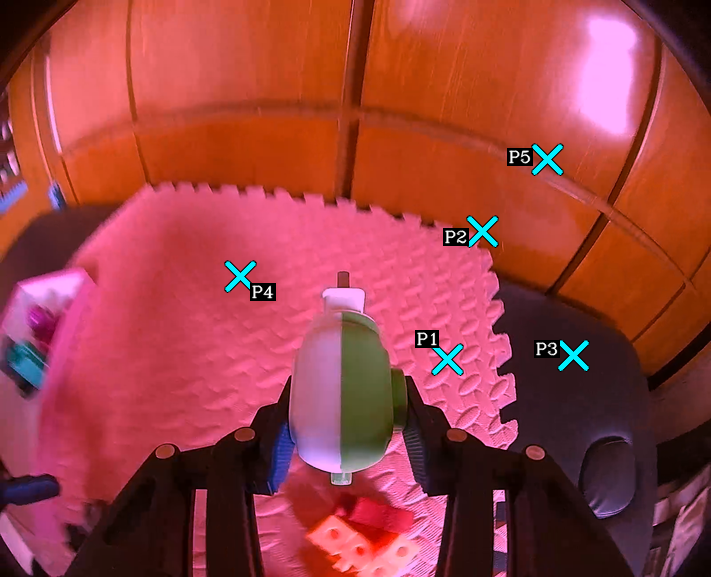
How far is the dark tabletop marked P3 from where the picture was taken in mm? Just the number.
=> 277
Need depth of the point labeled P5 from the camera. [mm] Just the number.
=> 240
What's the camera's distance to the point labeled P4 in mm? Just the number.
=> 261
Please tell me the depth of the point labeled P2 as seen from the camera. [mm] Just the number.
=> 353
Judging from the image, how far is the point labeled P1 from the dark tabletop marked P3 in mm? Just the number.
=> 224
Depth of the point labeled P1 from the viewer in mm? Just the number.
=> 231
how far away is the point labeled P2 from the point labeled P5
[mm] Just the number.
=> 149
